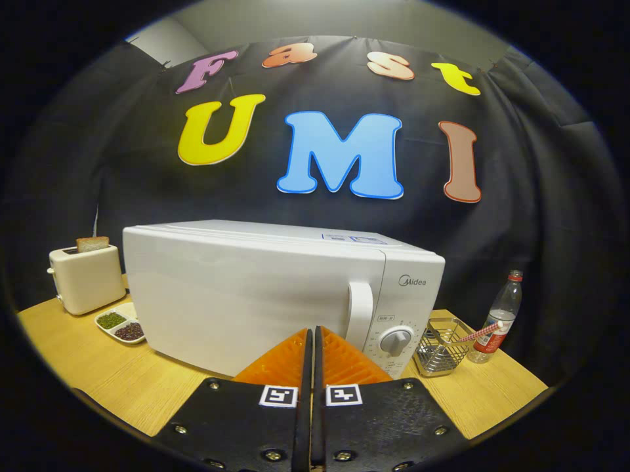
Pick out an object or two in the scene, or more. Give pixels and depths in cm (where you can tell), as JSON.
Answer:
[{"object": "cream toaster", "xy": [84, 278]}, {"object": "white dish", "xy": [121, 324]}, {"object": "wire basket", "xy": [441, 346]}, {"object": "plastic bottle", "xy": [499, 317]}, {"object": "round dial", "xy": [396, 339], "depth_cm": 19.3}, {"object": "white microwave", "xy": [256, 289], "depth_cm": 19.6}]

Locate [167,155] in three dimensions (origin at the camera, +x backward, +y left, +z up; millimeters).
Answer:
(-567, 509, 327)

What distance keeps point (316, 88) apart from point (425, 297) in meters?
0.72

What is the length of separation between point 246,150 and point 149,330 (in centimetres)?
55.8

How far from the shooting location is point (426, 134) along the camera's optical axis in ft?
1.65

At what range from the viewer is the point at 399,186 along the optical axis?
0.52 meters

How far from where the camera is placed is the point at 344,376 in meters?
0.08

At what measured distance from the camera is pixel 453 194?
19.60 inches

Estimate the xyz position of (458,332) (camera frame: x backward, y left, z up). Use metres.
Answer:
(-0.289, -0.262, -0.197)

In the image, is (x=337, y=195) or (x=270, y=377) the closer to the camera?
(x=270, y=377)

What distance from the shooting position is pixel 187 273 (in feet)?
0.65

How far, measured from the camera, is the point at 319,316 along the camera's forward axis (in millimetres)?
197

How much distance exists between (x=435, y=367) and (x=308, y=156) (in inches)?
24.00

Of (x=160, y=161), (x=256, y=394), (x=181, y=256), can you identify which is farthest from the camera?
(x=160, y=161)

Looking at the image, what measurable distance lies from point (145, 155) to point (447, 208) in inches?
40.96

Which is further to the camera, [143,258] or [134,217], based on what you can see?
[134,217]

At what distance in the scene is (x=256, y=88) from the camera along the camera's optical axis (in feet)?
1.81

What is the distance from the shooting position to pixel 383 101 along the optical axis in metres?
0.52
